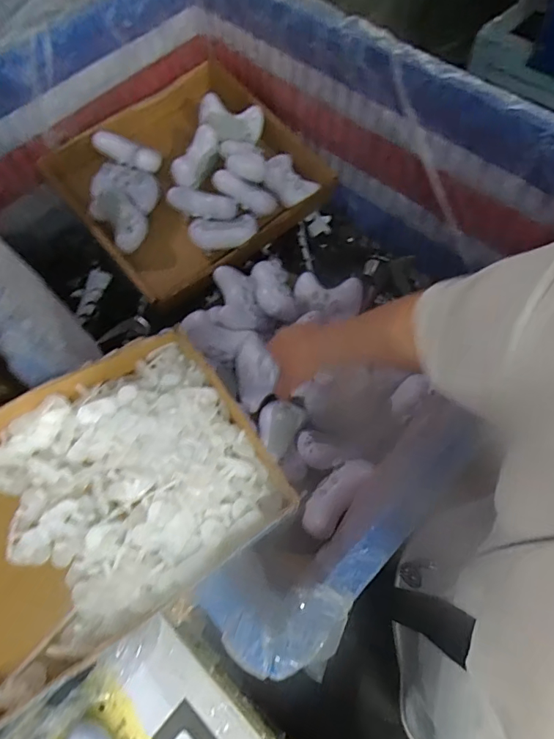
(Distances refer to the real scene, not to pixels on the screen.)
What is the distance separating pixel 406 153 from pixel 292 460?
0.49 m

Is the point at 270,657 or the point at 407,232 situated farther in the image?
the point at 407,232

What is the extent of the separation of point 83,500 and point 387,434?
391 mm

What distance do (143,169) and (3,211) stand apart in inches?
10.18

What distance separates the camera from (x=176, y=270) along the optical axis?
747 millimetres

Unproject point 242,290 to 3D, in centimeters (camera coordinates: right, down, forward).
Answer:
(-5.3, -12.2, 67.4)

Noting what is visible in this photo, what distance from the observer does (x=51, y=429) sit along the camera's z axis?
0.36m

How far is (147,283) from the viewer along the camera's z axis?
0.72 m

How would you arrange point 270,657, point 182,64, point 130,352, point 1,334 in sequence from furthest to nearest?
point 182,64
point 1,334
point 130,352
point 270,657

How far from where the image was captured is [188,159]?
73.8 centimetres

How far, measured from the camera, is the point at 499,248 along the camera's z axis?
0.64 m

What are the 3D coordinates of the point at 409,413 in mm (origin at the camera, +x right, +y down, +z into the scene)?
(174, 58, 574)

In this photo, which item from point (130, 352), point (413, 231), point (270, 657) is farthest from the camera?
point (413, 231)

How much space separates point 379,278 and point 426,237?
0.11 meters

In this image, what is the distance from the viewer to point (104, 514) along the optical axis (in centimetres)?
32.1

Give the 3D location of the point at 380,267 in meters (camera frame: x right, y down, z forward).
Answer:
(0.188, -0.184, 0.791)

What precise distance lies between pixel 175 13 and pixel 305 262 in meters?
0.49

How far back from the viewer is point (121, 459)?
340mm

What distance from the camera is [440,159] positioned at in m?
0.62

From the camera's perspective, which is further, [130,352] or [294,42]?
[294,42]

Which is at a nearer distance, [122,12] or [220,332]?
[220,332]

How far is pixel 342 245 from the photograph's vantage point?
85.2 centimetres

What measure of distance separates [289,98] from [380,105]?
8.37 inches
